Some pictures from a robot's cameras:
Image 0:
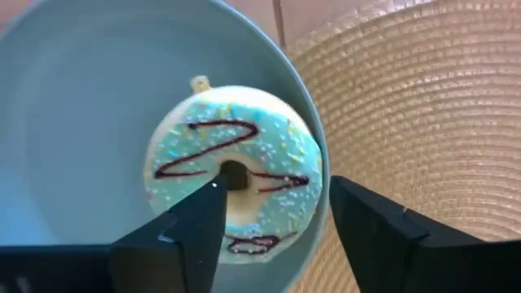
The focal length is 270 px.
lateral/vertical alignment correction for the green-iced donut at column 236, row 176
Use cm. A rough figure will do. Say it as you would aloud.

left by two centimetres / up by zero centimetres

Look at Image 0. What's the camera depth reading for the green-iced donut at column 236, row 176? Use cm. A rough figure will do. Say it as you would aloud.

twelve centimetres

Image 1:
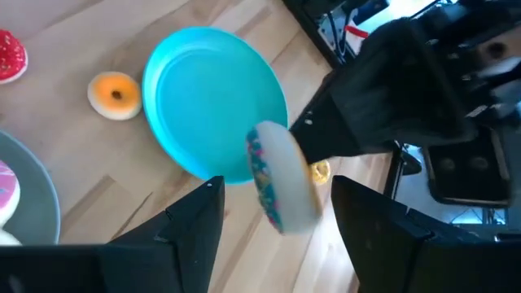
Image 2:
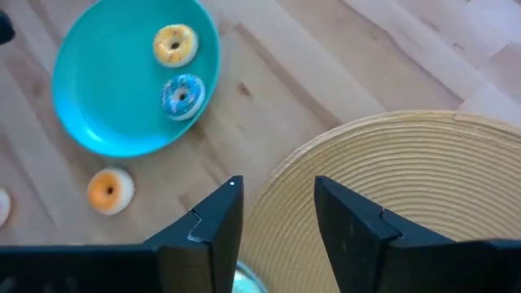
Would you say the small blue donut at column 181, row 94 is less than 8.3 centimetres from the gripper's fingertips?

no

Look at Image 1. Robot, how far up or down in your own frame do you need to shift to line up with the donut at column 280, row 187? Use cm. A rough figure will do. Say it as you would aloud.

up by one centimetre

